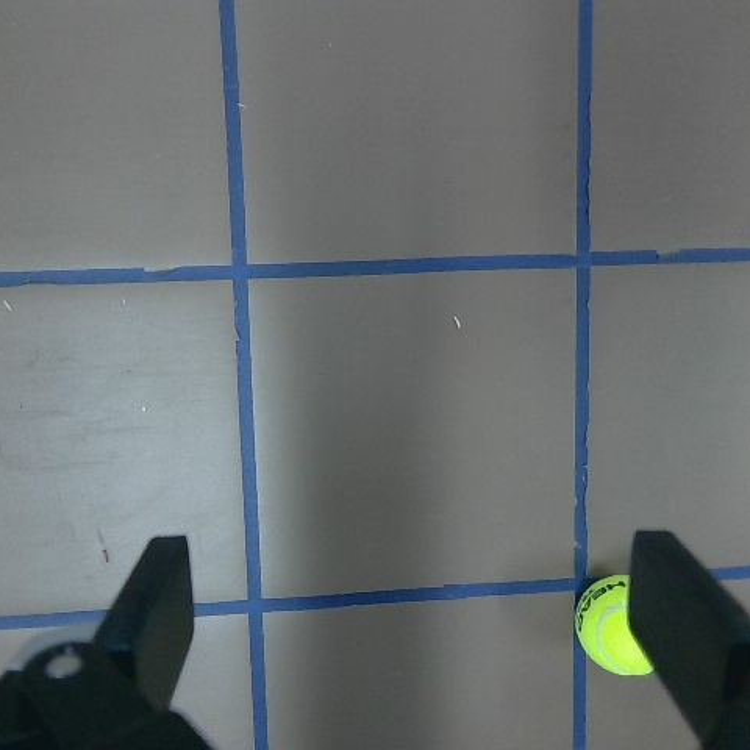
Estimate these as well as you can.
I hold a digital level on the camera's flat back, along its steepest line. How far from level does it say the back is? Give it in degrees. 10
